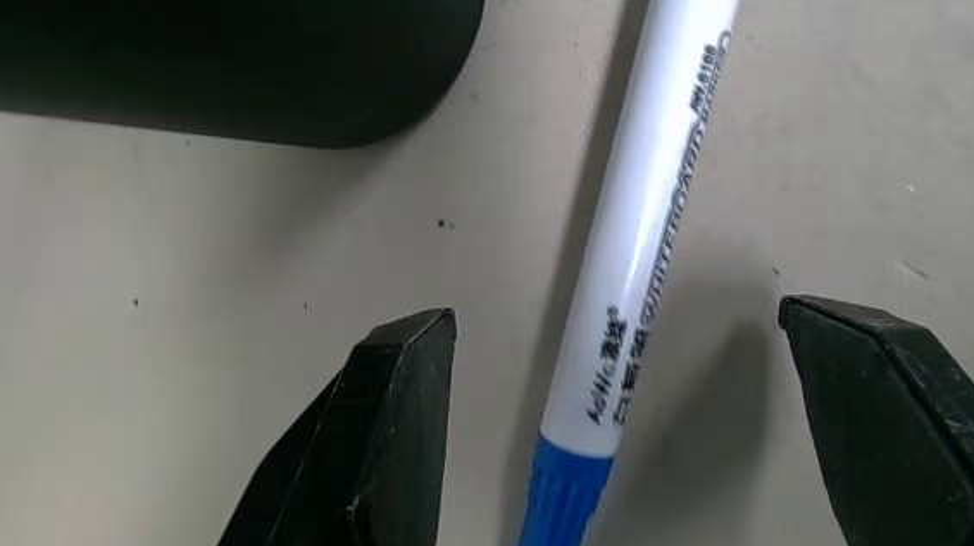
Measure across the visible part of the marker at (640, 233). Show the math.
True span ≈ 1.3 cm
Edge pixels: (593, 221), (673, 242)
Apparent span = √((673 - 593)² + (242 - 221)²) = 83 px
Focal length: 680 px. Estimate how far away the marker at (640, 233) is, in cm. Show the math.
Distance = focal length × true span / apparent span = 680 × 1.3 / 83 = 10.7 cm
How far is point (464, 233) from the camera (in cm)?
12.6
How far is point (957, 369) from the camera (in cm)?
7.3
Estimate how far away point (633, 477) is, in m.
0.118
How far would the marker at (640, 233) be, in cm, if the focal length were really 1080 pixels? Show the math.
Distance = focal length × true span / apparent span = 1080 × 1.3 / 83 = 16.9 cm
